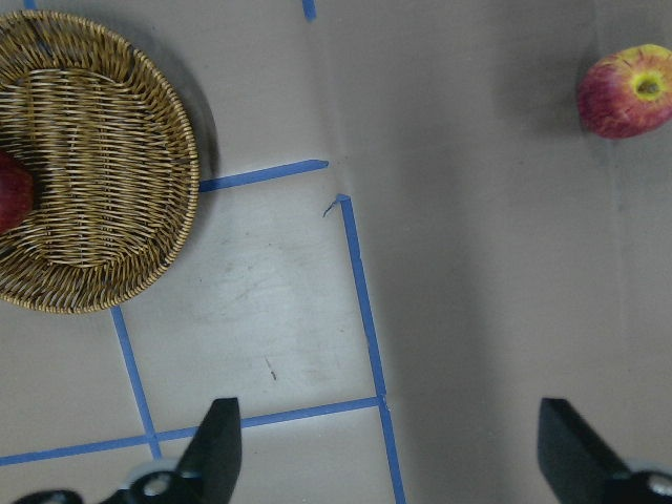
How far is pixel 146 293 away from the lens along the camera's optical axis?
0.46 meters

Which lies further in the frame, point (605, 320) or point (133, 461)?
point (133, 461)

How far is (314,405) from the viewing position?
1.585ft

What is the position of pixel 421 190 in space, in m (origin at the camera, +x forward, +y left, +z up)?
(0.439, -0.068, 0.055)

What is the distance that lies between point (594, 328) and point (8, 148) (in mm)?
558

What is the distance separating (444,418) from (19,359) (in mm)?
422

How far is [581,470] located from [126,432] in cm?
49.0

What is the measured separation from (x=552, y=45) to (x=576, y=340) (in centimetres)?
26.8

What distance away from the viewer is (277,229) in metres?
0.45

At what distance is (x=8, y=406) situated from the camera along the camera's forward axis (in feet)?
1.61

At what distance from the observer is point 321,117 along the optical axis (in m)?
0.43

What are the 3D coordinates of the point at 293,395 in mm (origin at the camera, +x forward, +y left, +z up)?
(481, 51, -141)

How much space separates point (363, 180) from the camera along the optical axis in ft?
1.44

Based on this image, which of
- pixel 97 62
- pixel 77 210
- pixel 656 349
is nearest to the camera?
pixel 97 62

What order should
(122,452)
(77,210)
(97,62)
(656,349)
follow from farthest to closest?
(122,452)
(656,349)
(77,210)
(97,62)

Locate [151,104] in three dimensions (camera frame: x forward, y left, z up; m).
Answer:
(0.416, 0.164, 0.125)

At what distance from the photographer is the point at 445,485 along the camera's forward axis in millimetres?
498

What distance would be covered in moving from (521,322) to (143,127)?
38.6cm

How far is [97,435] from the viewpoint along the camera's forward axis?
0.50 meters

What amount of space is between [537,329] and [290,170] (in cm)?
27.4

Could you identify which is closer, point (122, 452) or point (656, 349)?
point (656, 349)

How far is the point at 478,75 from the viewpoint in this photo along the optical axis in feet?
1.37

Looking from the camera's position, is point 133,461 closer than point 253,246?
No
